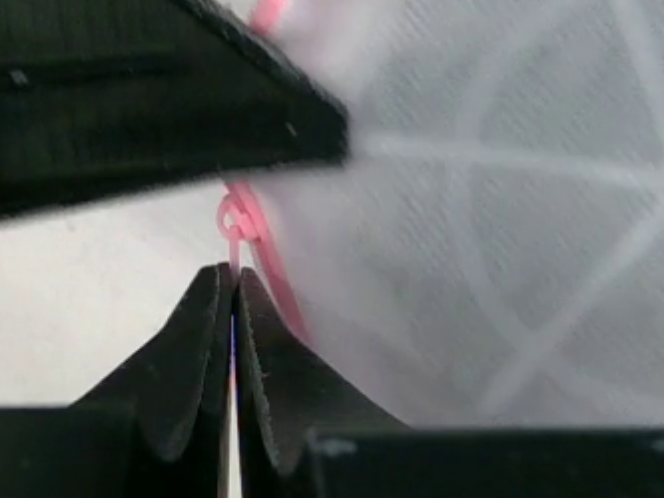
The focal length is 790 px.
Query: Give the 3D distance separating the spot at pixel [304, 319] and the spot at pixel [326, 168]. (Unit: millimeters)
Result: 30 mm
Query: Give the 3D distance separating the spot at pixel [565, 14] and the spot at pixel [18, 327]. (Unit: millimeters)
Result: 292 mm
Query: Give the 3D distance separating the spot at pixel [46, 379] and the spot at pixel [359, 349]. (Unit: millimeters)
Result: 230 mm
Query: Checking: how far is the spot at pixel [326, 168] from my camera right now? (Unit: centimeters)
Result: 15.1 cm
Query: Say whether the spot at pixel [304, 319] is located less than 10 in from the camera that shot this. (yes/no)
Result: yes
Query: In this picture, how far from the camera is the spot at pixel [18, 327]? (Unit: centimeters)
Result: 35.3 cm
